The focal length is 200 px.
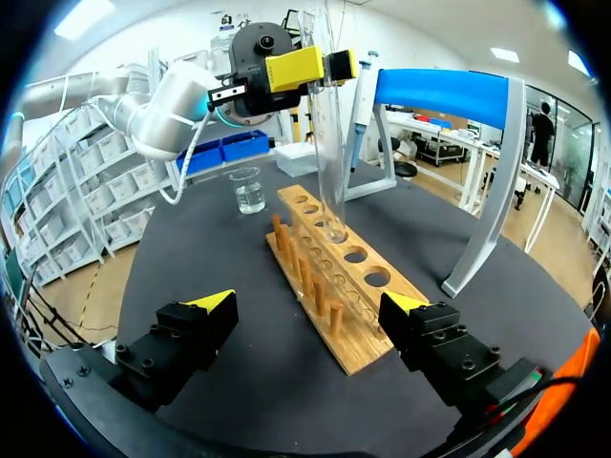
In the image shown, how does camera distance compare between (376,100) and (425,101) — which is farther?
(376,100)

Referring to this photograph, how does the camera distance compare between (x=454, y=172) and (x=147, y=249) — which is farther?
(x=454, y=172)

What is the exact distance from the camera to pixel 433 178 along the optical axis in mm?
2296

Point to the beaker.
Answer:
[244,189]

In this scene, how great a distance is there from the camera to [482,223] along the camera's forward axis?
6.27 inches

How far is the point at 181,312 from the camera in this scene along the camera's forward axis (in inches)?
2.42

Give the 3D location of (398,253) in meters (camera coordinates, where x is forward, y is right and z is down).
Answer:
(0.281, 0.134, 0.046)

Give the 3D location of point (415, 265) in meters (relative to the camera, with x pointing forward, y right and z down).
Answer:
(0.256, 0.152, 0.062)

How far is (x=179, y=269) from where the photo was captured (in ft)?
0.940

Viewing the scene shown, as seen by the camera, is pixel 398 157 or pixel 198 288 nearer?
pixel 198 288

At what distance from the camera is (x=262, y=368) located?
162mm

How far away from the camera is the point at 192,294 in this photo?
0.244m

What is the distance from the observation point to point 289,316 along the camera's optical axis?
0.706ft

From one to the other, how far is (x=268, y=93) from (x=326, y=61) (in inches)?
3.30

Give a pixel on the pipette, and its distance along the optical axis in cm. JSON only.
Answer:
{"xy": [362, 91], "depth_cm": 27.4}

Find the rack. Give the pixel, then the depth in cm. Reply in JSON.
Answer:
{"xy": [335, 278], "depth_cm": 24.2}

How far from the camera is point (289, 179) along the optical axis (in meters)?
0.540

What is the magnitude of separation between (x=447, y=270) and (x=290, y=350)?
0.773 feet

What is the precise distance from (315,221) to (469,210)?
6.071ft

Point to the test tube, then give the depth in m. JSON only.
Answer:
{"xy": [329, 124], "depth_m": 0.126}

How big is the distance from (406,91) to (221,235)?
1.325 ft
